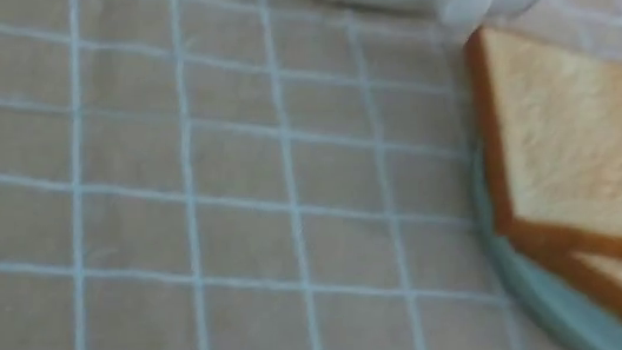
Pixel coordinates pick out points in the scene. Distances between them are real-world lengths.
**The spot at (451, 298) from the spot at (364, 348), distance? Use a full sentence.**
The distance of the spot at (451, 298) from the spot at (364, 348) is about 6.0 centimeters.

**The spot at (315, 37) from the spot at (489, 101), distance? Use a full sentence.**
The distance of the spot at (315, 37) from the spot at (489, 101) is about 10.1 centimeters.

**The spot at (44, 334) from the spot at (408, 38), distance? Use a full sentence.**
The distance of the spot at (44, 334) from the spot at (408, 38) is about 29.5 centimeters.

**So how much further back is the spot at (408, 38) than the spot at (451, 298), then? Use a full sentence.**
Taking the spot at (451, 298) as the reference, the spot at (408, 38) is farther away by 10.6 centimeters.

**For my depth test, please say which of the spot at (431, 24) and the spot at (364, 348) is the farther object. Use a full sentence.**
Seen from the camera, of the spot at (431, 24) and the spot at (364, 348) the further one is the spot at (431, 24).

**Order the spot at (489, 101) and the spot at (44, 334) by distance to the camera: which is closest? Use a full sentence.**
Between the spot at (44, 334) and the spot at (489, 101), the nearer to the camera turns out to be the spot at (44, 334).

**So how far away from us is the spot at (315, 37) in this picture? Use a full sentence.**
From the lens, the spot at (315, 37) is about 56.1 centimeters away.

